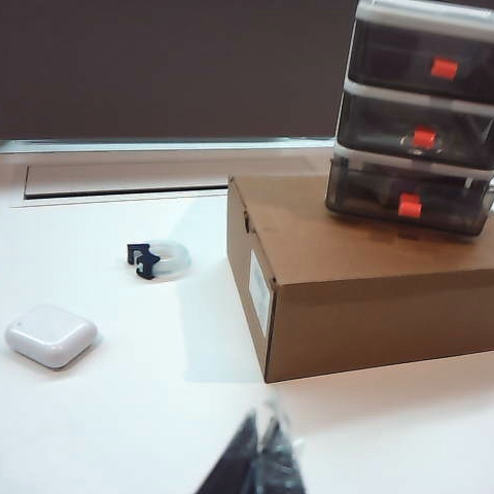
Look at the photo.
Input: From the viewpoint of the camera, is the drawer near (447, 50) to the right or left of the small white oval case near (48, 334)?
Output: right
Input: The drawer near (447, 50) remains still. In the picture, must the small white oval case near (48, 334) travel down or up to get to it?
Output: up
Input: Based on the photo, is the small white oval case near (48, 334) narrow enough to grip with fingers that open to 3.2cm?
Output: no
